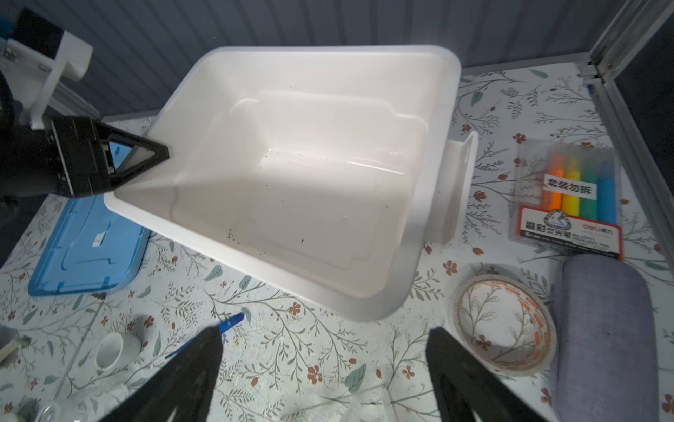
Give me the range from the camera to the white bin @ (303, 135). Approx. 37.1 centimeters.
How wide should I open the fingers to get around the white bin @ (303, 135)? Approx. 22.6 centimeters.
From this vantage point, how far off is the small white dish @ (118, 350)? Approx. 34.9 centimeters.
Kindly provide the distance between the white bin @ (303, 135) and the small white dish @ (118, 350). Approx. 40.8 centimeters.
